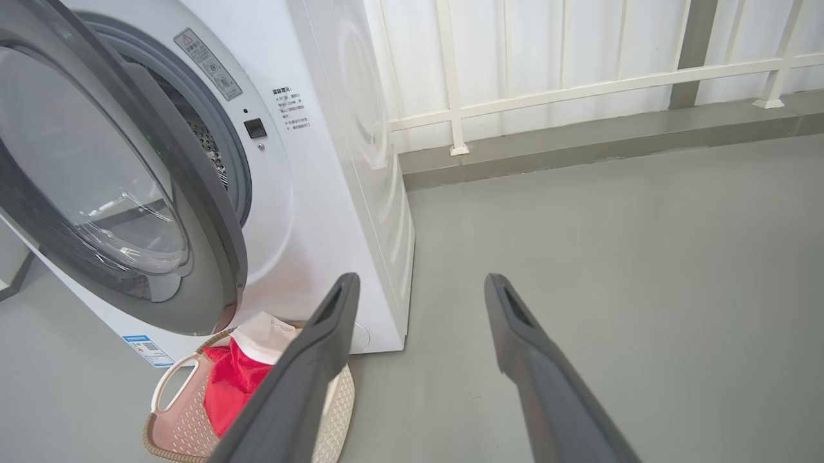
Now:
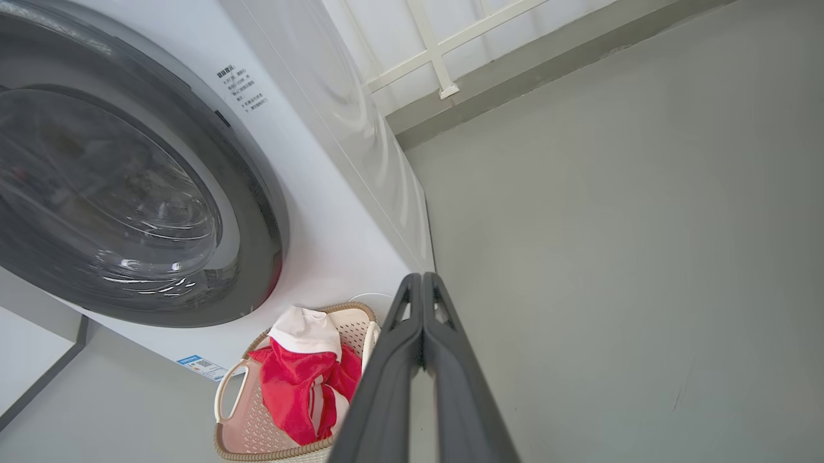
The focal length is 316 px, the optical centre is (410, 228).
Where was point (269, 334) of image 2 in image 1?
[231, 334]
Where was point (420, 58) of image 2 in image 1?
[441, 115]
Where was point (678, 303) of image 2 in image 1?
[622, 400]
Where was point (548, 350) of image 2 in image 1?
[496, 417]
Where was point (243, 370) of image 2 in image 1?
[193, 364]
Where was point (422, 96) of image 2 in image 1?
[434, 147]
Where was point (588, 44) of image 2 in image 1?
[590, 146]
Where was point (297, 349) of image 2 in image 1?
[256, 357]
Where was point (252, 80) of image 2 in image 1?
[303, 104]
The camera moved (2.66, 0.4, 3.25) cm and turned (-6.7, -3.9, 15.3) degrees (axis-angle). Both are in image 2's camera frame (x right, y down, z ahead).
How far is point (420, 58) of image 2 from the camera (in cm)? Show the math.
Match in image 1: (441, 115)
Lens distortion: small
Corrected for the turn = (441, 115) rotated by (6.7, 3.9, -15.3) degrees = (427, 63)
Shift in x = 427 - 420 = 7 px, too small to triangulate
Depth ≈ 113.8 cm
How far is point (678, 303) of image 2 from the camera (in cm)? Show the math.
Match in image 1: (622, 400)
Lens distortion: small
Corrected for the turn = (622, 400) rotated by (6.7, 3.9, -15.3) degrees = (678, 299)
Shift in y = 299 - 303 = -4 px, too small to triangulate
Depth ≈ 44.2 cm
